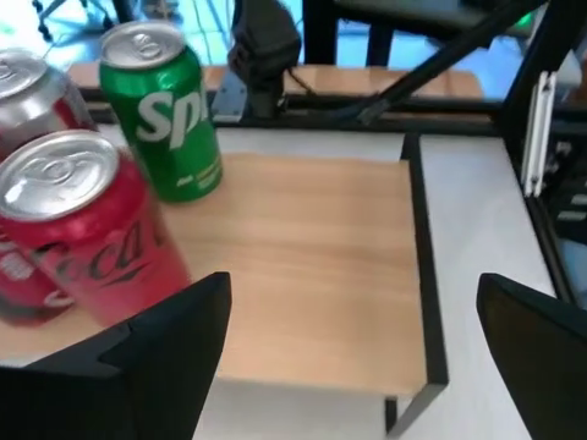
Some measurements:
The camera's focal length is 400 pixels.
Prompt: Tell me: the point at (196,408) or the point at (195,170), which is nearer the camera?
A: the point at (195,170)
B: the point at (196,408)
Response: B

Prompt: Tell me how far it is between the point at (268,121) and the point at (201,329).
A: 102.5 centimeters
B: 27.6 centimeters
C: 53.2 centimeters
Response: C

Prompt: Distance of the point at (268,121) from camera < 80 centimeters?
A: No
B: Yes
Response: B

Prompt: Out of the point at (579,236) and the point at (201,329), which is closer in?
A: the point at (579,236)
B: the point at (201,329)
Response: B

Prompt: Check whether the distance from the camera to the point at (22,27) exceeds 100 centimeters.
A: Yes
B: No
Response: A

Prompt: What's the camera depth reading for the point at (300,141)?
A: 58.2 centimeters
B: 115.6 centimeters
C: 29.3 centimeters
Response: A

Prompt: Give the 3D distance separating the point at (300,141) and the point at (579,236).
A: 55.0 centimeters
B: 34.9 centimeters
C: 86.7 centimeters
D: 22.1 centimeters
Response: A

Prompt: Estimate how far the point at (22,27) lies from the point at (195,170) in the physical scene.
A: 178.1 centimeters
B: 301.1 centimeters
Response: B

